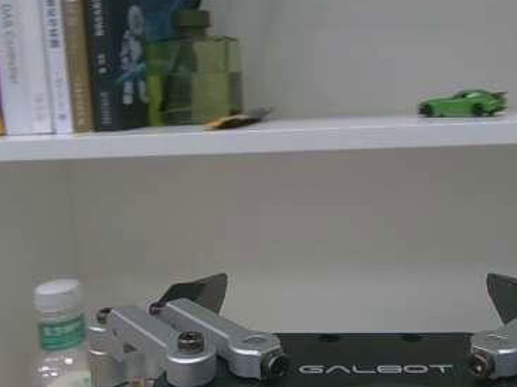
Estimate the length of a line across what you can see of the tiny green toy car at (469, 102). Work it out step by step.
Real size ≈ 7.9 cm
Edge pixels: (419, 105), (505, 101)
Size in pixels = √((505 - 419)² + (105 - 101)²) = 86 px
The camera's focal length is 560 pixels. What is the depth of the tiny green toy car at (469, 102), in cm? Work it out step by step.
Depth = focal length · real size / size in pixels = 560 · 7.9 / 86 = 51.4 cm
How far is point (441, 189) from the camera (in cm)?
68.6
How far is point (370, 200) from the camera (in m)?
0.694
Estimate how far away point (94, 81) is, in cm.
51.1
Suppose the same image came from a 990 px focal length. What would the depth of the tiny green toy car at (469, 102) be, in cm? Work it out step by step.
Depth = focal length · real size / size in pixels = 990 · 7.9 / 86 = 90.9 cm
